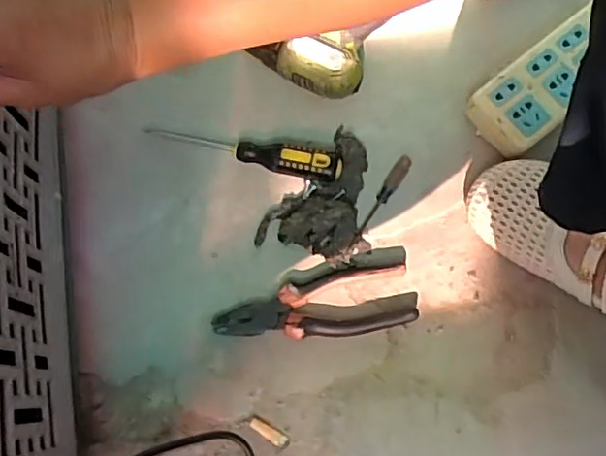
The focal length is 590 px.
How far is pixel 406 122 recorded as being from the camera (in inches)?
25.07

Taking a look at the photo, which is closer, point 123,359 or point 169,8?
point 169,8

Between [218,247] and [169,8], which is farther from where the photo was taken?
[218,247]

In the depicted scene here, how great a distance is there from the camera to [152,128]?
60.8 cm

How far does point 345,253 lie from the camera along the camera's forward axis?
588mm

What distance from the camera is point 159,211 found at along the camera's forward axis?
595 millimetres

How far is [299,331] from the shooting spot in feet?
1.853

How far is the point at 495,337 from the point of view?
0.585 meters

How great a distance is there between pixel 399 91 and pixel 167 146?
25.1 cm

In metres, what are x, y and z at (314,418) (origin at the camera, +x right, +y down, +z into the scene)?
(0.011, 0.182, 0.566)

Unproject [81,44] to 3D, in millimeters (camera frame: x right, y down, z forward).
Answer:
(-122, -101, 328)

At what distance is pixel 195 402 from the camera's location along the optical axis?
0.565m

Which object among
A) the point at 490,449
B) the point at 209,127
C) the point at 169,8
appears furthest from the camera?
the point at 209,127

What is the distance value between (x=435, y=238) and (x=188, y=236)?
25.0 centimetres

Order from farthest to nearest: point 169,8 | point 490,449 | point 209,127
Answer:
point 209,127, point 490,449, point 169,8

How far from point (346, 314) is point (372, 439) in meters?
0.119

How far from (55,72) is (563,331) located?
1.643 ft

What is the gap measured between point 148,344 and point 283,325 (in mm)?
131

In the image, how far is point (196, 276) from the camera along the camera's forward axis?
0.585 meters

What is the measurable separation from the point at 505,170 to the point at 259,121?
0.251 m

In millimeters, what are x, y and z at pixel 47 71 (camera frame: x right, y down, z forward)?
(-138, -84, 320)

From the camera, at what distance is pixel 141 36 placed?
1.138 ft

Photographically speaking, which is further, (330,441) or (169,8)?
(330,441)
